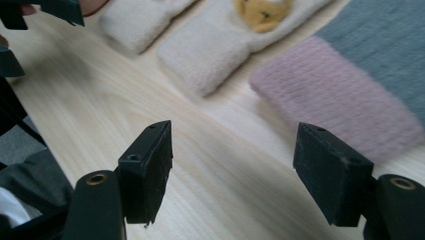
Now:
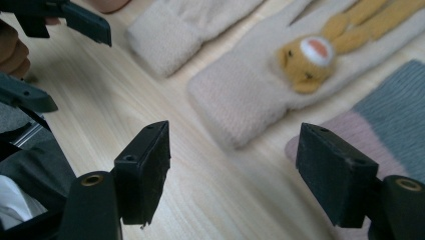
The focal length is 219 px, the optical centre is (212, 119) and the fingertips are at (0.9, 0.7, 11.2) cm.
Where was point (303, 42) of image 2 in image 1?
out of view
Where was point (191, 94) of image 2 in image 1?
[160, 57]
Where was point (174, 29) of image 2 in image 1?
[143, 9]
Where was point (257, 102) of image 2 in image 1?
[219, 47]
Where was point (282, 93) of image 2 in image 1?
[243, 36]
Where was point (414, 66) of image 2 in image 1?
out of view
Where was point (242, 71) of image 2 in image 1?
[204, 28]
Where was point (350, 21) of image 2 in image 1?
out of view
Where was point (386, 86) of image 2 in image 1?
[343, 13]
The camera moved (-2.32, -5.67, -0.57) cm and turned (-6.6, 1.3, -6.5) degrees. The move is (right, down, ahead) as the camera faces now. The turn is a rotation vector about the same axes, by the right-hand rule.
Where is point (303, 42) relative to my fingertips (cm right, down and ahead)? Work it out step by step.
Same point in image 1: out of view, so can't triangulate
Depth: about 15.3 cm
Right of the camera = (x - centre x) * depth / focal length = (303 - 212) * 15.3 / 219 = 6.4 cm
Down from the camera = (y - centre y) * depth / focal length = (42 - 119) * 15.3 / 219 = -5.4 cm
Offset = (right, down, depth) - fingertips = (6.4, -5.4, 15.3) - (0.9, 0.7, 11.2) = (5.5, -6.1, 4.1) cm
Between the fingers? no
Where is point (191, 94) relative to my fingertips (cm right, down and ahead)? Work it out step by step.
Same point in image 1: (160, 57)
Lens distortion: small
Corrected for the turn = (160, 57) rotated by (6.6, -1.3, 6.5) degrees = (162, 22)
Parallax in y = 22 - 94 = -72 px
Pixels from centre = 22 - 119 = -97 px
Depth = (focal length * move down - pixels from centre * move ahead) / parallax = (219 * (-5.67) - (-97) * (-0.57)) / (-72) = (-1241.73 - 55.29) / (-72) = -1297.02 / (-72) = 18.0 cm
Right of the camera = (x - centre x) * depth / focal length = (191 - 212) * 18.0 / 219 = -1.7 cm
Down from the camera = (y - centre y) * depth / focal length = (94 - 119) * 18.0 / 219 = -2.1 cm
Offset = (right, down, depth) - fingertips = (-1.7, -2.1, 18.0) - (0.9, 0.7, 11.2) = (-2.6, -2.8, 6.8) cm
Between the fingers? no
